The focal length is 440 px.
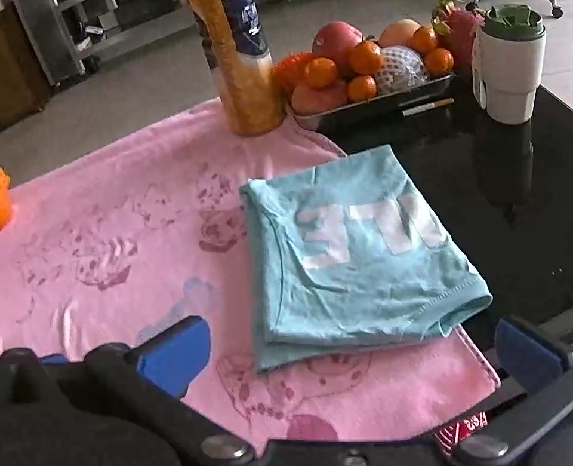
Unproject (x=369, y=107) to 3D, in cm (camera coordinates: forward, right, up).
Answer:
(57.1, 10.9, 16.7)

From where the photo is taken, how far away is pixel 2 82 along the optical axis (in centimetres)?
197.3

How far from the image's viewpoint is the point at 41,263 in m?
0.573

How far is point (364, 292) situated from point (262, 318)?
0.098 meters

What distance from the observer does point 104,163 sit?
0.710 meters

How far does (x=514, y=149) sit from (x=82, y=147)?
1.657 meters

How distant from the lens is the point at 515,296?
35.9cm

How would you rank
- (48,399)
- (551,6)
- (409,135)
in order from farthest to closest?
(551,6) > (409,135) > (48,399)

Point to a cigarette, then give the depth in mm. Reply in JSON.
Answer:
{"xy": [428, 107], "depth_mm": 583}

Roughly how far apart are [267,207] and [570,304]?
1.055ft

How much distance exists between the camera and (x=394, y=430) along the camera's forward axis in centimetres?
30.8

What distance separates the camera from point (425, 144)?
533 mm

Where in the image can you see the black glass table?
[538,220]

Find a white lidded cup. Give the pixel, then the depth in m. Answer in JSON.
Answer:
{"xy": [511, 70], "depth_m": 0.461}

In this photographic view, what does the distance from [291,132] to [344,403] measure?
1.277ft

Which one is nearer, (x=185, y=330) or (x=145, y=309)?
(x=185, y=330)

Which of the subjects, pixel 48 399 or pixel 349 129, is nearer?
pixel 48 399

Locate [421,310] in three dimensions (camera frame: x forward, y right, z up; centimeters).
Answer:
(36.0, 11.2, -6.6)

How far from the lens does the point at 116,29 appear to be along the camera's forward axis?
85.15 inches

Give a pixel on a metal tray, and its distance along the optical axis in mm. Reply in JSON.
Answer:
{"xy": [377, 106], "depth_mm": 571}

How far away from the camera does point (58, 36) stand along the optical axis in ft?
6.688
